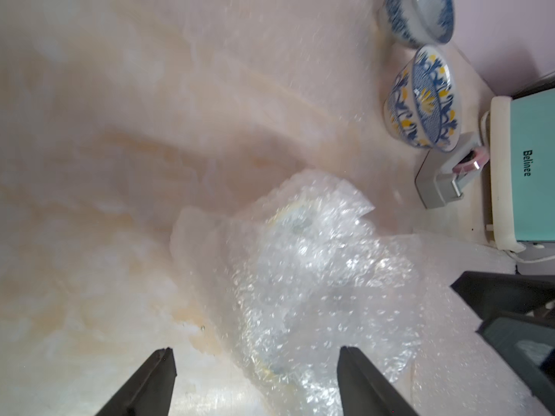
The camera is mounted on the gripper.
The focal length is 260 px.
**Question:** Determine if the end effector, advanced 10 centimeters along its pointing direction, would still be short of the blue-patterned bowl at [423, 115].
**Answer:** Yep.

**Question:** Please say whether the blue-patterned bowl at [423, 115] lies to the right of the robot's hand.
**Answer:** Yep.

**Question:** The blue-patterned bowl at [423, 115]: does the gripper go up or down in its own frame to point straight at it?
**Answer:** Up.

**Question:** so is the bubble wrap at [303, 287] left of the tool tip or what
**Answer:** Nope.

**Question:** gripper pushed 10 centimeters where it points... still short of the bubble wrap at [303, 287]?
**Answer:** Nope.

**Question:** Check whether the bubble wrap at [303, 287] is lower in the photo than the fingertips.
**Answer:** Nope.

